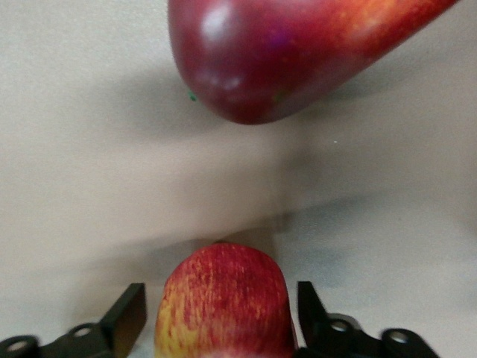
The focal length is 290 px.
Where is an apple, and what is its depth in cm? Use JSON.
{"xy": [224, 307], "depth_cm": 11.5}
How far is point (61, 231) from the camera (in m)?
0.162
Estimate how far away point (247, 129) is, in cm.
13.4
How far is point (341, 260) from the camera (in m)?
0.166
